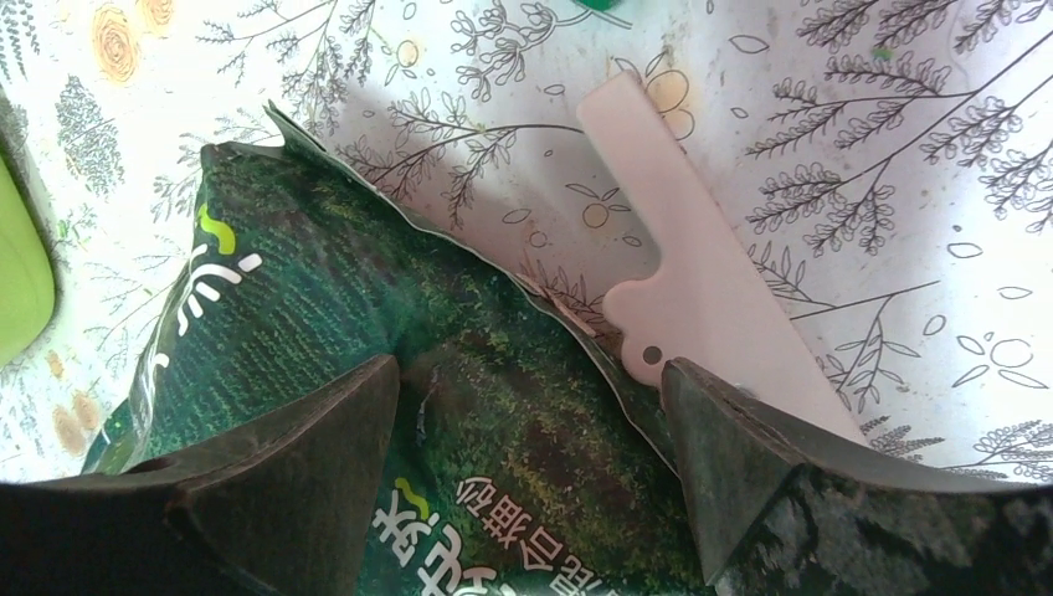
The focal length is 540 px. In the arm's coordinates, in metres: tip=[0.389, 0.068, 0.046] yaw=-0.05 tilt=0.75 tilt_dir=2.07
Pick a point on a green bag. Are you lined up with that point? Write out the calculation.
Green bag: pixel (532, 497)
Where the gripper would land if lowered vertically: (528, 370)
Error right in the picture ≈ 0.012 m
Error up in the picture ≈ -0.023 m
Picture right, in the arm's axes = (cos(yaw), sin(yaw)) = (cos(-0.05), sin(-0.05)) = (0.999, -0.050)
Picture up, in the arm's axes = (-sin(yaw), cos(yaw)) = (0.050, 0.999)
Move = error right × picture right + error up × picture up = 0.012 × (0.999, -0.050) + (-0.023) × (0.050, 0.999) = (0.011, -0.024) m
Target = tip + move = (0.389, 0.068) + (0.011, -0.024) = (0.400, 0.044) m
Distance to move = √(0.011² + (-0.024)²) = 0.026 m
Lined up (within 0.02 m)? 0.026 ≥ 0.02, so no
